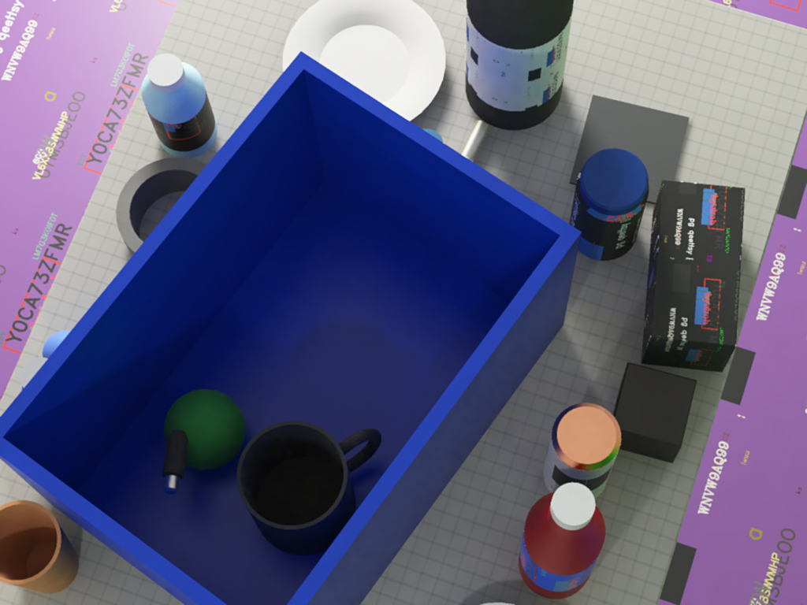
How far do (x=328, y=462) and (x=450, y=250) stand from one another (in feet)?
0.683

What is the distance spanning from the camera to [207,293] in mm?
1378

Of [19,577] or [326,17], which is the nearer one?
[19,577]

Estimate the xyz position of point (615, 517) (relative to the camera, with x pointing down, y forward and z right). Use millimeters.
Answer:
(179, 1369, 175)

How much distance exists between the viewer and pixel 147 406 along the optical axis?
1.410m

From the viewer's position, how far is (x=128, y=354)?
1.300 m

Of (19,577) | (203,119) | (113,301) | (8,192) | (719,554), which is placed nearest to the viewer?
(113,301)

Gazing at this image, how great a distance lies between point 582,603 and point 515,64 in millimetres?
446

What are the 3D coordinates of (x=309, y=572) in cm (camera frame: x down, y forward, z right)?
(22.2, 135.9, -7.8)

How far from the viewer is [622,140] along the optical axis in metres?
1.476

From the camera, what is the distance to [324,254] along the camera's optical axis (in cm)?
145.0

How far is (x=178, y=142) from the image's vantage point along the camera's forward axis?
4.776 feet

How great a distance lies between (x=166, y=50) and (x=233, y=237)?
0.260 metres

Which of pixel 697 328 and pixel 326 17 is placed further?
pixel 326 17

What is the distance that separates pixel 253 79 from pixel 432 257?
0.240m

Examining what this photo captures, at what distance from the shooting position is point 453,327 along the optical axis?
1.424m

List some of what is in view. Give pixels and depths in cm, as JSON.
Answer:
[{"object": "plug", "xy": [174, 461], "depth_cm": 131.2}, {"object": "tile", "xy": [635, 136], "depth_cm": 147.7}]

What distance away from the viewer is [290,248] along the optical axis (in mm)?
1453
